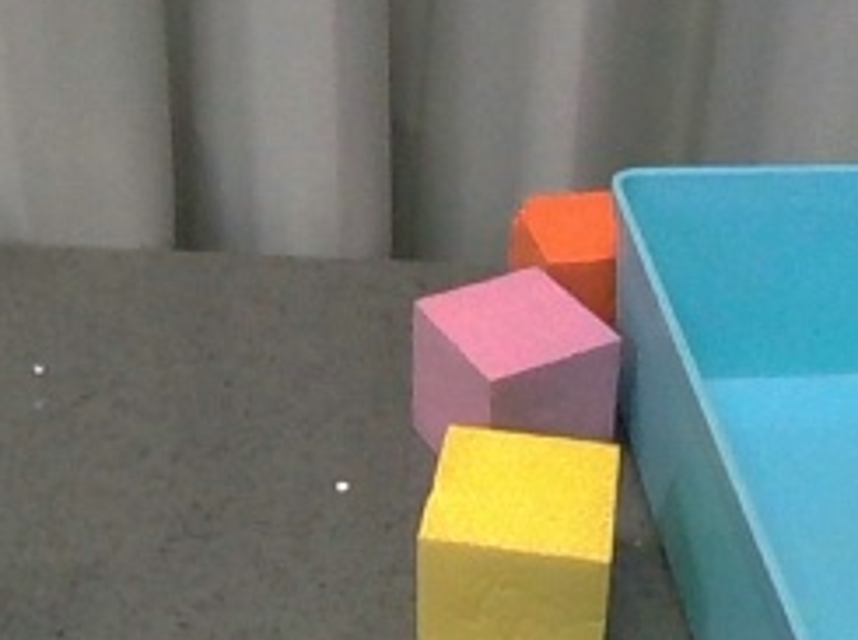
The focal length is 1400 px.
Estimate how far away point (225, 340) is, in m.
0.65
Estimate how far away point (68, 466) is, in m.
0.56
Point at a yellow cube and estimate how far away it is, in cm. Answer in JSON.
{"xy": [516, 533], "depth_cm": 43.5}
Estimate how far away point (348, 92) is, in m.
0.68
